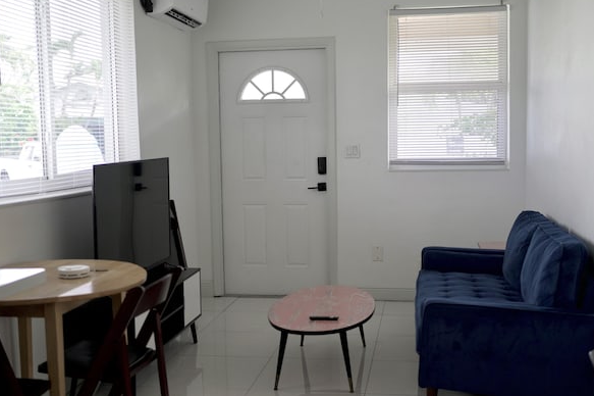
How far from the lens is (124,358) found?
271cm

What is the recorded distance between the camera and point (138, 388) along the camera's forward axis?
153 inches

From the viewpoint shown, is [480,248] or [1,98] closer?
[1,98]

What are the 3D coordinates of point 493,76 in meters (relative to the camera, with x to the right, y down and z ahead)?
(1.50, -0.93, 5.45)

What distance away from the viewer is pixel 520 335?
3.21 meters

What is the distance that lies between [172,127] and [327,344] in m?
2.03

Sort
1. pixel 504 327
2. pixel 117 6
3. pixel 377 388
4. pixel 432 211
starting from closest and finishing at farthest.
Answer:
pixel 504 327 → pixel 377 388 → pixel 117 6 → pixel 432 211

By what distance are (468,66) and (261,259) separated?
2.27 meters

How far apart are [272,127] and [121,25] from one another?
1.60 metres

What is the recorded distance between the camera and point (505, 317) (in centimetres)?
323

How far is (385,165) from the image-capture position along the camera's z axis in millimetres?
5605

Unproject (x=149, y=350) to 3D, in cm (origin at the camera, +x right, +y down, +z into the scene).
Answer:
(-63, 65, 304)

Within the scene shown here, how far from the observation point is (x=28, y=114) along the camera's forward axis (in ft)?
11.9

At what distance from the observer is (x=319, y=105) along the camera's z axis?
5.74m

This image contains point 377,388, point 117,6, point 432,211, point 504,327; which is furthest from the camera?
point 432,211

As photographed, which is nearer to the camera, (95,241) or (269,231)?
(95,241)

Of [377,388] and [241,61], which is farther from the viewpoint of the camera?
[241,61]

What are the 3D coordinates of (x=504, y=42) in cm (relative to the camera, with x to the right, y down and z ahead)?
(157, -118, 540)

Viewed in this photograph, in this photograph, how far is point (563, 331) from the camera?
10.4 feet

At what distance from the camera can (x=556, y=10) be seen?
418 centimetres

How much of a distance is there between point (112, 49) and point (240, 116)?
149cm

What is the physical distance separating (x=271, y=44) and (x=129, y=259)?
245cm

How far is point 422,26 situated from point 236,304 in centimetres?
262
